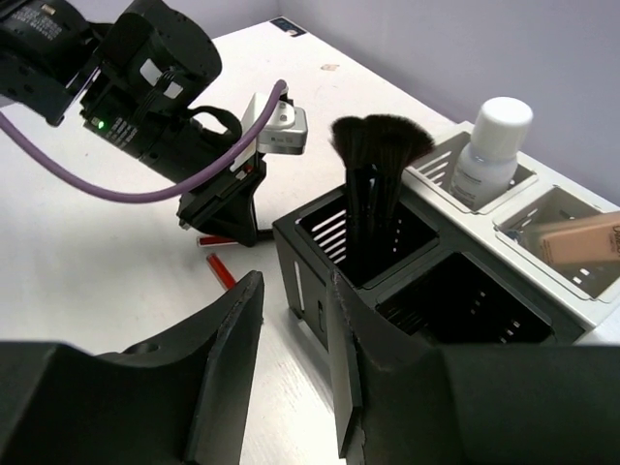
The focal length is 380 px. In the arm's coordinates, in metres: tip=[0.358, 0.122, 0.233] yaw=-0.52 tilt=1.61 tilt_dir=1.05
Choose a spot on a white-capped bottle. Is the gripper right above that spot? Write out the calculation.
White-capped bottle: at (487, 164)
Going straight down, the gripper lands at: (313, 430)
Offset right in the image ≈ 0.137 m
Offset up in the image ≈ 0.145 m
Image right, in the arm's axes = (cos(yaw), sin(yaw)) = (cos(-0.52), sin(-0.52)) = (0.868, -0.497)
Image up, in the arm's axes = (-sin(yaw), cos(yaw)) = (0.497, 0.868)
Move = offset right × image right + offset up × image up = 0.137 × (0.868, -0.497) + 0.145 × (0.497, 0.868) = (0.191, 0.058) m
Goal = tip + move = (0.358, 0.122) + (0.191, 0.058) = (0.549, 0.180) m
Distance to move = √(0.191² + 0.058²) = 0.200 m
Lined up (within 0.02 m)? 0.200 ≥ 0.02, so no
